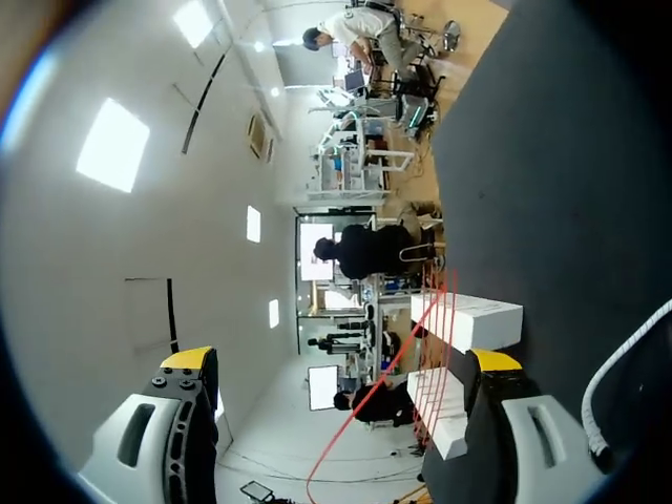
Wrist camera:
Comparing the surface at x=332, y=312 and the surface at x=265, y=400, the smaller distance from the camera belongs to the surface at x=265, y=400.
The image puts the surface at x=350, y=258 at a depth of 1.66 meters.
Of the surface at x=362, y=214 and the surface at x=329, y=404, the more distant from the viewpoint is the surface at x=362, y=214.
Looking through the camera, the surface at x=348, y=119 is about 2.30 meters away.
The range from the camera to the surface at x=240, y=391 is 2.76 meters.
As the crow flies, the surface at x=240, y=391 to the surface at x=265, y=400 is 0.86 meters.
